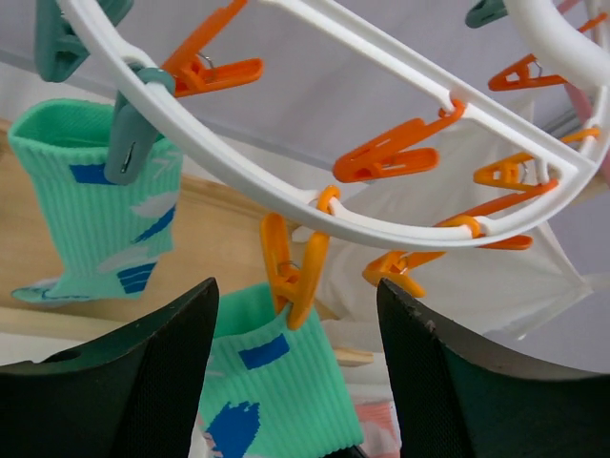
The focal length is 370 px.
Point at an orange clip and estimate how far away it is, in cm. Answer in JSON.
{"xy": [384, 157], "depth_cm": 17.9}
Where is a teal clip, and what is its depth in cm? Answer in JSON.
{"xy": [134, 135], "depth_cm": 15.4}
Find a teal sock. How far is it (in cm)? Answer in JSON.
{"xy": [111, 234], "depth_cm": 23.7}
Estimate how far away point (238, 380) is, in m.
0.222
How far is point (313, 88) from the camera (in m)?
0.623
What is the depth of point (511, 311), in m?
0.332
